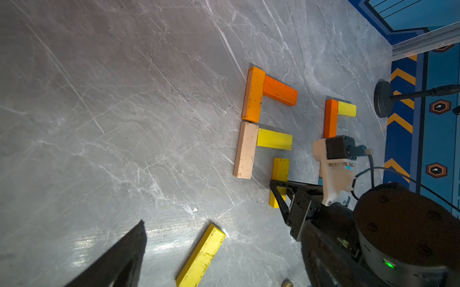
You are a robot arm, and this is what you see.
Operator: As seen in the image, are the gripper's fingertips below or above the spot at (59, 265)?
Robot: above
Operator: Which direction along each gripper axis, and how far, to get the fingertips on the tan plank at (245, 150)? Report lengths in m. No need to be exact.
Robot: right by 0.03 meters / down by 0.05 meters / forward by 0.17 meters
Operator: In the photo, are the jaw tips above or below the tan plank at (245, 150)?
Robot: below
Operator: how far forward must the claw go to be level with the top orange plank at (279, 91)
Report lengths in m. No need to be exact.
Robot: roughly 0.25 meters
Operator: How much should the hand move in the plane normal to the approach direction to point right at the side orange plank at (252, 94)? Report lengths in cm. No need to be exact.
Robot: right by 5 centimeters / up by 3 centimeters
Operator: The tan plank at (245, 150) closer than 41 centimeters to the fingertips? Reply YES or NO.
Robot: YES
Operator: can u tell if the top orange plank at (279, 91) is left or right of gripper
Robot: right
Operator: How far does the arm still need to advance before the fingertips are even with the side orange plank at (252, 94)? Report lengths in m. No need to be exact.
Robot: roughly 0.22 meters
